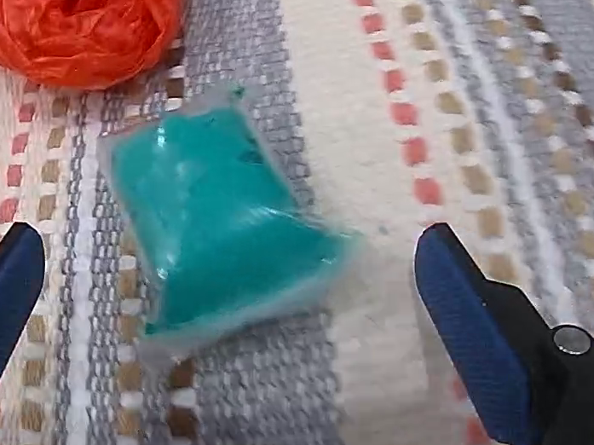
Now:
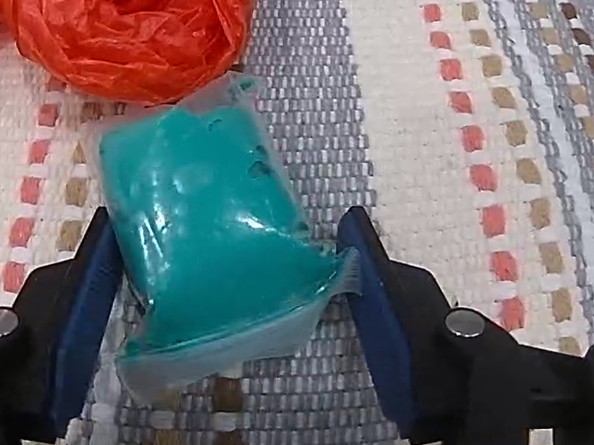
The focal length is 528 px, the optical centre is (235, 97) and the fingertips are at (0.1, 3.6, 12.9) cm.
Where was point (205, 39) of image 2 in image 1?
[140, 27]
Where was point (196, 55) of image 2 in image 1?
[132, 41]
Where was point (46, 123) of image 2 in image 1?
[25, 119]
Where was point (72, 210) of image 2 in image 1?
[47, 186]
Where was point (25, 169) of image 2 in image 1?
[9, 159]
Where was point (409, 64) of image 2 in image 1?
[334, 23]
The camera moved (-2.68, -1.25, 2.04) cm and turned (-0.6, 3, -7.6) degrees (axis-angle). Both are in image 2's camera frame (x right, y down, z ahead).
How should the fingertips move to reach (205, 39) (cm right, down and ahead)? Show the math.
Match in image 1: (140, 27)
Lens distortion: small
Corrected for the turn = (140, 27) rotated by (0.6, -3, 7.6) degrees = (122, 7)
Disparity in x = 122 - 205 = -83 px
Pixels from centre = 122 - 235 = -113 px
Depth = (focal length * move right - pixels from centre * move ahead) / disparity = (528 * (-2.68) - (-113) * 2.04) / (-83) = (-1415.04 - (-230.52)) / (-83) = -1184.52 / (-83) = 14.3 cm
Right of the camera = (x - centre x) * depth / focal length = (205 - 235) * 14.3 / 528 = -0.8 cm
Down from the camera = (y - centre y) * depth / focal length = (39 - 97) * 14.3 / 528 = -1.6 cm
Offset = (right, down, depth) - fingertips = (-0.8, -1.6, 14.3) - (0.1, 3.6, 12.9) = (-0.9, -5.2, 1.4) cm
Between the fingers? no
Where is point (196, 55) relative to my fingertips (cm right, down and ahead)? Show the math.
Match in image 1: (132, 41)
Lens distortion: small
Corrected for the turn = (132, 41) rotated by (0.6, -3, 7.6) degrees = (112, 20)
Disparity in x = 112 - 196 = -84 px
Pixels from centre = 112 - 235 = -123 px
Depth = (focal length * move right - pixels from centre * move ahead) / disparity = (528 * (-2.68) - (-123) * 2.04) / (-84) = (-1415.04 - (-250.92)) / (-84) = -1164.12 / (-84) = 13.9 cm
Right of the camera = (x - centre x) * depth / focal length = (196 - 235) * 13.9 / 528 = -1.0 cm
Down from the camera = (y - centre y) * depth / focal length = (55 - 97) * 13.9 / 528 = -1.1 cm
Offset = (right, down, depth) - fingertips = (-1.0, -1.1, 13.9) - (0.1, 3.6, 12.9) = (-1.1, -4.7, 1.0) cm
Between the fingers? no
